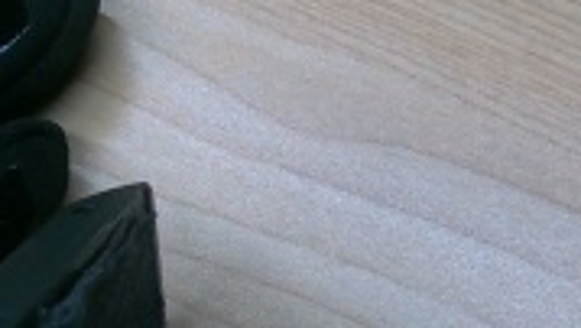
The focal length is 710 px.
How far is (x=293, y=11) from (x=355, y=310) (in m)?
0.06

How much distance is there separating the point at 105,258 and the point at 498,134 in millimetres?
71

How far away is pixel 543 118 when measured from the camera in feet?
0.39

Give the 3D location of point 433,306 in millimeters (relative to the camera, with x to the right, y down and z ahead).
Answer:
(22, 21, 104)

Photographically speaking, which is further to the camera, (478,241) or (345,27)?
(345,27)

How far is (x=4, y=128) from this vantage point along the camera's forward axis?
115 millimetres

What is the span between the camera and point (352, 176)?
0.381 feet

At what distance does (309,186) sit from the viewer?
116mm

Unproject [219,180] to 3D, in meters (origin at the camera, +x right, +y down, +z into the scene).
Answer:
(-0.011, 0.003, 0.118)

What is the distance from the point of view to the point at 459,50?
0.13m

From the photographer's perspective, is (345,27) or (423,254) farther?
(345,27)

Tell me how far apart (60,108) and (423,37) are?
6.6 centimetres

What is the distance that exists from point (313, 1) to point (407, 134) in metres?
0.03

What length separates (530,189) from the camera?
113 millimetres

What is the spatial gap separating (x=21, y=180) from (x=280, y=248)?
0.04 m

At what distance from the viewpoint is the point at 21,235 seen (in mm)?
111

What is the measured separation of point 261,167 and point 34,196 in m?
0.04

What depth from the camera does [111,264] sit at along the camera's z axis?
0.251 ft

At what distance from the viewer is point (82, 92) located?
129 mm

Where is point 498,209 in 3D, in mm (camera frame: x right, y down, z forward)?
(34, 7, 111)
